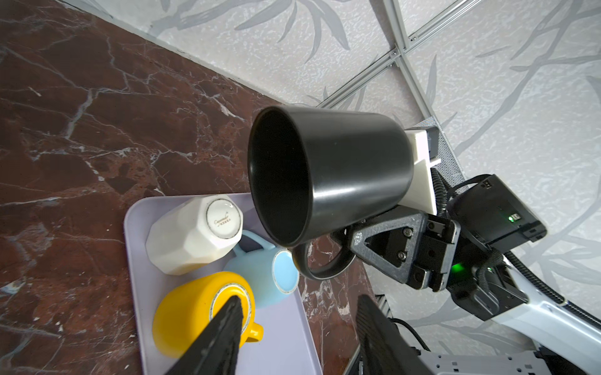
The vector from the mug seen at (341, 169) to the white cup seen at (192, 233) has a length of 7.3 in.
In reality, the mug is 4.1 in wide.
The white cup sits 8.8 in from the camera.
